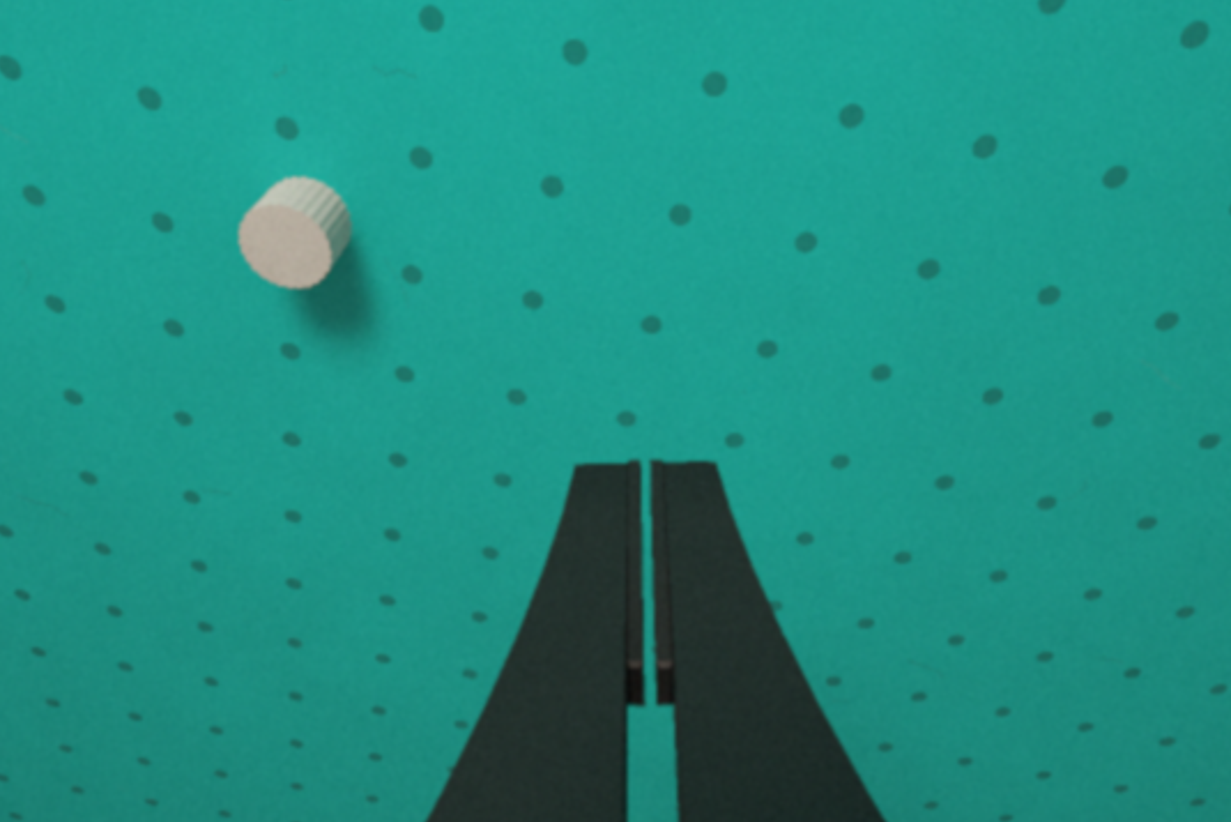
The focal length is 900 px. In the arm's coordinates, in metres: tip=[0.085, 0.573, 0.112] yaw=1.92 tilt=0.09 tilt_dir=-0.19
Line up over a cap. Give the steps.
Cap: at (295, 233)
Spot straight below the gripper: (660, 192)
Offset right in the image ~ -0.078 m
Offset up in the image ~ -0.003 m
Image right, in the arm's axes = (cos(yaw), sin(yaw)) = (cos(1.92), sin(1.92)) = (-0.342, 0.940)
Image up, in the arm's axes = (-sin(yaw), cos(yaw)) = (-0.940, -0.342)
Move = offset right * image right + offset up * image up = -0.078 * (-0.342, 0.940) + (-0.003) * (-0.940, -0.342) = (0.029, -0.072) m
Target = tip + move = (0.085, 0.573) + (0.029, -0.072) = (0.114, 0.501) m
Distance to move = sqrt(0.029**2 + (-0.072)**2) = 0.078 m
Lined up before the move (within 0.02 m)? 0.078 >= 0.02, so no
